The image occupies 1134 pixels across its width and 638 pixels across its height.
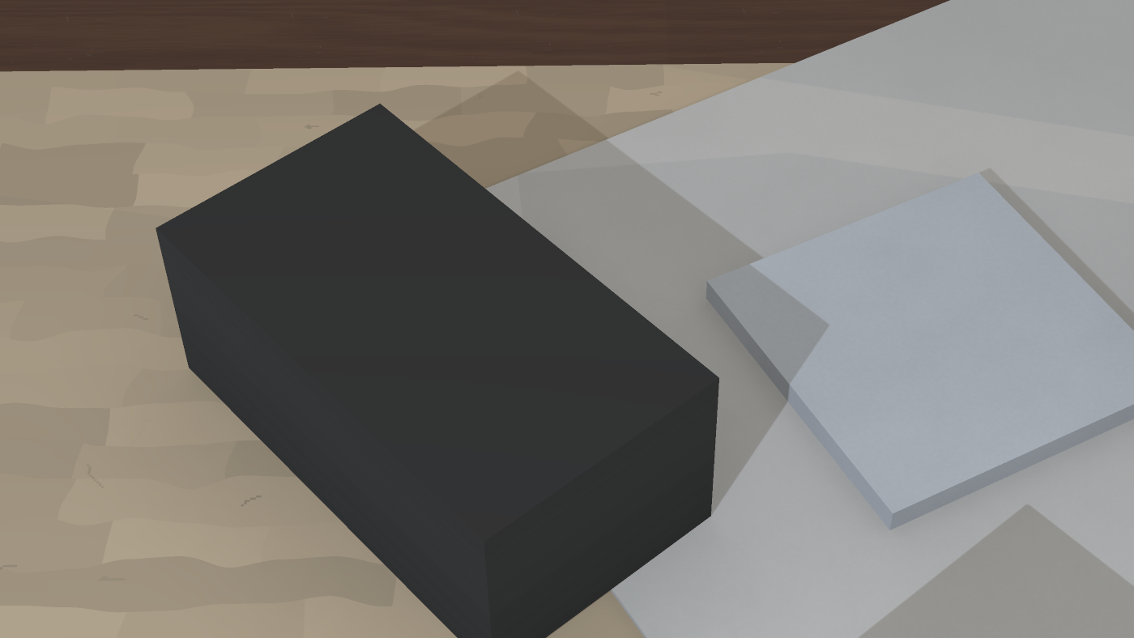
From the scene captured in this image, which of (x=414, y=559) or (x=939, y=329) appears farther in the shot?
(x=939, y=329)

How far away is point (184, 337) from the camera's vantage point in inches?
17.42

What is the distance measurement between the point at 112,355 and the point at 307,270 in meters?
0.072

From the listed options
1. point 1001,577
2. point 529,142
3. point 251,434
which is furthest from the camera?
point 529,142

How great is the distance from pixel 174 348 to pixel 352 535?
70 mm

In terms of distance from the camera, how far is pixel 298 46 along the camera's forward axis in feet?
5.244

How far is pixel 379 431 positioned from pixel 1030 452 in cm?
14.2

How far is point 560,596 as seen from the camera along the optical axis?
15.53 inches

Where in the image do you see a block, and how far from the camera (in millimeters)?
(444, 377), 389 millimeters

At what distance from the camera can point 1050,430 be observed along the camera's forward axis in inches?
16.83

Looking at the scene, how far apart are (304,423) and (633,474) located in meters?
0.070

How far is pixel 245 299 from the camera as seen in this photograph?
40.4 cm

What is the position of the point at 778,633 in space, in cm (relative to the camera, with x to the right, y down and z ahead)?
(4.3, 6.3, 40.0)

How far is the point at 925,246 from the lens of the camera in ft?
1.528

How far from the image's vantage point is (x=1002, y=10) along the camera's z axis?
53.4 centimetres

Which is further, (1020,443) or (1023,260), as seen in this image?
(1023,260)

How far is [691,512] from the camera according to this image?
413 mm

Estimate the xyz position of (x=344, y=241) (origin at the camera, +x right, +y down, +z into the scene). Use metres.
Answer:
(-0.047, -0.016, 0.415)
